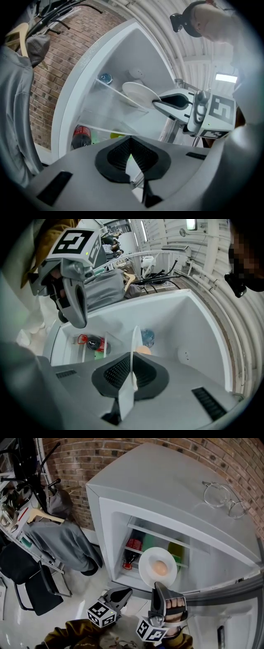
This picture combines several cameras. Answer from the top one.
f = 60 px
Along the viewing direction, how far away is the spot at (160, 104), in centimeters? 15.0 cm.
Tell me which of the plate seen at (140, 94) and the spot at (119, 130) sits nearer to the lens. The plate seen at (140, 94).
Can you tell how far the spot at (132, 116) is from the camera, in centimeters? 57.7 cm.
What's the distance between the plate seen at (140, 94) and the spot at (132, 116), in centimeters? 42.4 cm.
Give me the difference in range between the spot at (154, 113) and the spot at (165, 93), the first being farther. In centimeters, please. 27.2 cm.
